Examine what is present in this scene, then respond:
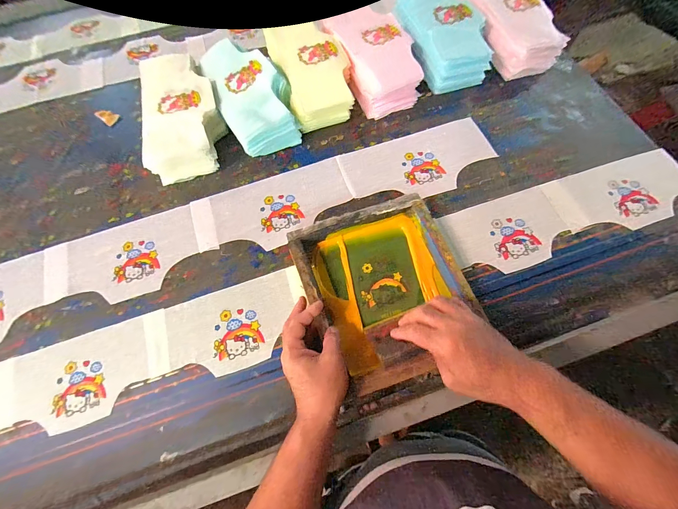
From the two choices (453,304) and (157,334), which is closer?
(453,304)

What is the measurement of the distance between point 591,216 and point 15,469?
1030 mm

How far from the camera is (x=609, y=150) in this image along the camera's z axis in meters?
0.590

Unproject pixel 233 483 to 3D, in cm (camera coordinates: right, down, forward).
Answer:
(-15.4, 33.4, 43.5)

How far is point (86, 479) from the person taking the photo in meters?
0.467

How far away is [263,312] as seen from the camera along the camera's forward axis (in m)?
0.502

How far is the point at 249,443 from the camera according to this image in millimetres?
467

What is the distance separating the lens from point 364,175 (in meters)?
0.599

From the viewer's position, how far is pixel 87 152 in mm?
644

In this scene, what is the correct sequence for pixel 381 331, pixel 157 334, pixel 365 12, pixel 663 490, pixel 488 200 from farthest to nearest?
pixel 365 12 → pixel 488 200 → pixel 157 334 → pixel 381 331 → pixel 663 490

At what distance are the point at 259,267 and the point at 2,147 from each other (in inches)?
25.39

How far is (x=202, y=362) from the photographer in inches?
18.71

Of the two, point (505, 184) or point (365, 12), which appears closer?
point (505, 184)

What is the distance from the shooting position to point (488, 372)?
1.084ft

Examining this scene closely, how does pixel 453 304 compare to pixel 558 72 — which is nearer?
pixel 453 304

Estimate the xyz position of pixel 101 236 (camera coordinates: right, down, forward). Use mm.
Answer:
(-445, -33, 559)

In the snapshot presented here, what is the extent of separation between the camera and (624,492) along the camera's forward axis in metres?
0.277

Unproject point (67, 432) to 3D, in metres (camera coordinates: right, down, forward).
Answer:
(-0.413, 0.270, 0.453)

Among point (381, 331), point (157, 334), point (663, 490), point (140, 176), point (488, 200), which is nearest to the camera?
point (663, 490)

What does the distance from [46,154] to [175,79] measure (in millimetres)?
321

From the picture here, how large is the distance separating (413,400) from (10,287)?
0.720 metres

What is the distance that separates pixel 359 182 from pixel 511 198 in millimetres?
287

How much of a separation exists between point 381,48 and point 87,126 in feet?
2.203
